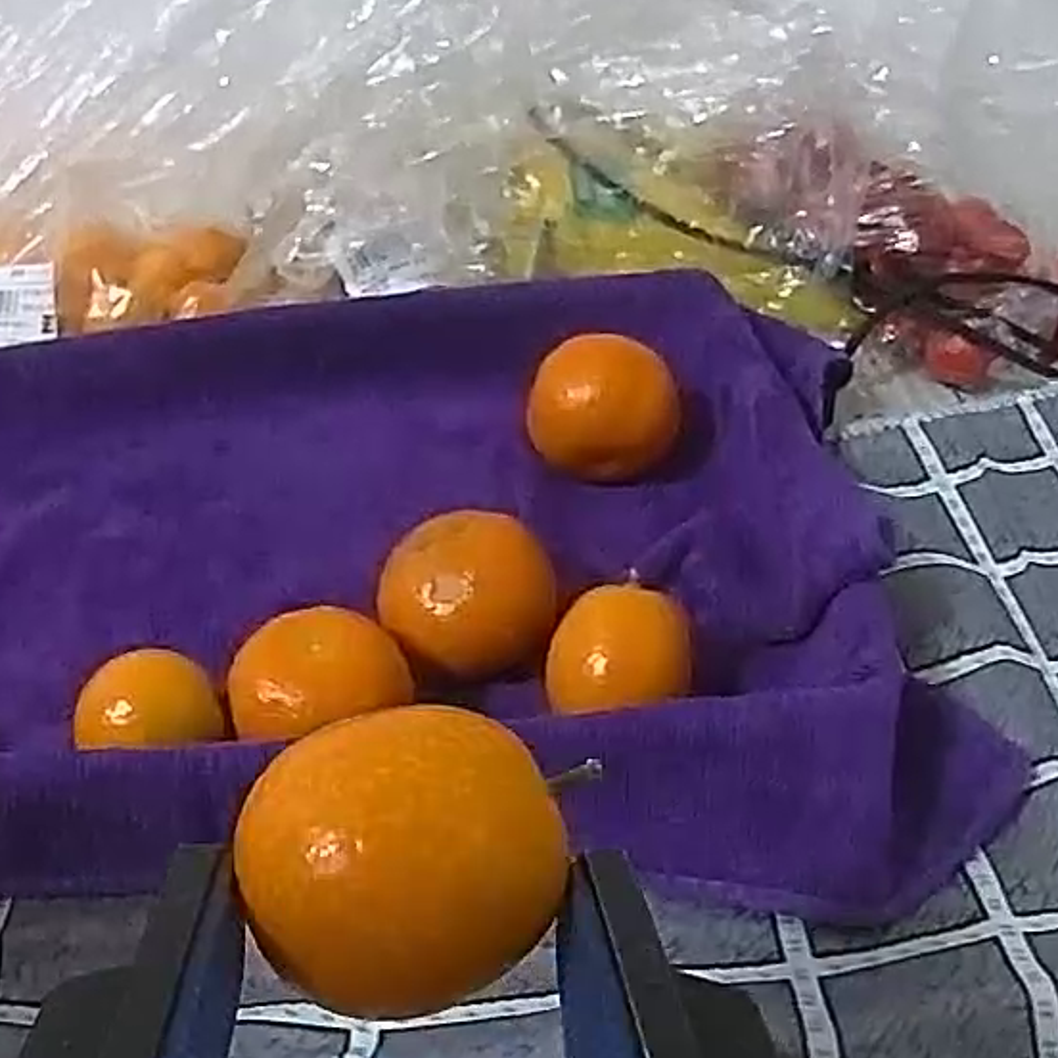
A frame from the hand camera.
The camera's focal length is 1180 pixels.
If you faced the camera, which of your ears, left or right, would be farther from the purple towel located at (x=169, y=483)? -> Left
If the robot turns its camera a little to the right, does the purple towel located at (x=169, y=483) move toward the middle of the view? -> No
